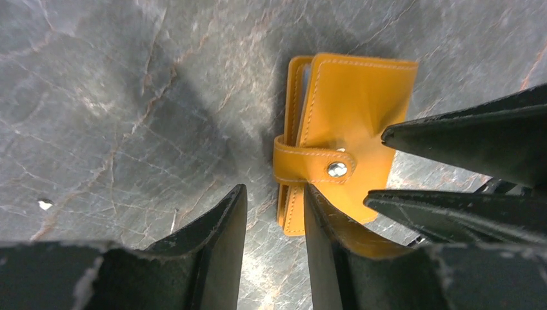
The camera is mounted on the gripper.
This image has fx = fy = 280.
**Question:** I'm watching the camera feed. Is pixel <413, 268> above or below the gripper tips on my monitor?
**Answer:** below

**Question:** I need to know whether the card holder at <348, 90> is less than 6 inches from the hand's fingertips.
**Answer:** yep

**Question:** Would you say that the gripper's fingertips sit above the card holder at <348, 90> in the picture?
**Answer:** nope

